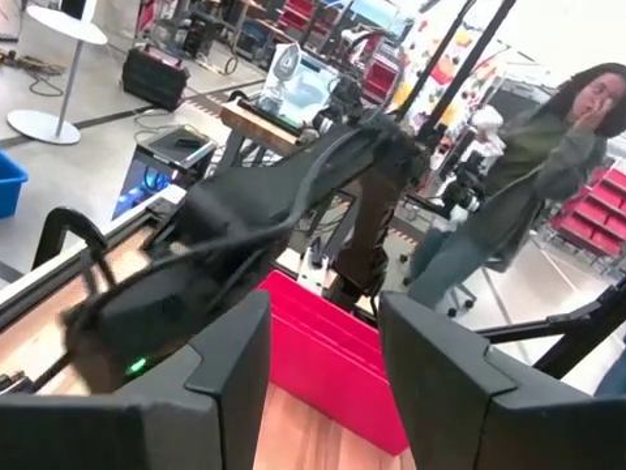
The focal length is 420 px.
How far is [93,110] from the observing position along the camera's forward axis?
319.8 centimetres

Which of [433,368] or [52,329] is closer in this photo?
[433,368]

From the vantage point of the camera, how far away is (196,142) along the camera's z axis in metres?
2.133

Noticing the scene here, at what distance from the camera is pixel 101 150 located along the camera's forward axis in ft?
9.031

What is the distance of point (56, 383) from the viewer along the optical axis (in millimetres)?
420

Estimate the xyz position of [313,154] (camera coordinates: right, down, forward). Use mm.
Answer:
(0, -67, 356)

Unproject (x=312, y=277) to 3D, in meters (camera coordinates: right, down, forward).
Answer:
(-0.003, 0.082, 0.815)

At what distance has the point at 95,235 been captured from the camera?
0.579 m

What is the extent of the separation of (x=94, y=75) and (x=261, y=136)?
292.2 cm

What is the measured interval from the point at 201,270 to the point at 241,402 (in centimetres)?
22.9

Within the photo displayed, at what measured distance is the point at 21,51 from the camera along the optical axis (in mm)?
3381

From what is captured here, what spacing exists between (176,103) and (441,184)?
2.905m

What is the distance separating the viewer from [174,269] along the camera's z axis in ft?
0.933

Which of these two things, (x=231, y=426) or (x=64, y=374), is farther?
(x=64, y=374)

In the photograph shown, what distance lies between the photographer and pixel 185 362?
0.219 feet

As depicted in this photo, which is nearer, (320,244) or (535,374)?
(535,374)

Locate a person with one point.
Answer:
[551, 144]

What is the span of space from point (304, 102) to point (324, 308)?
4.866 ft
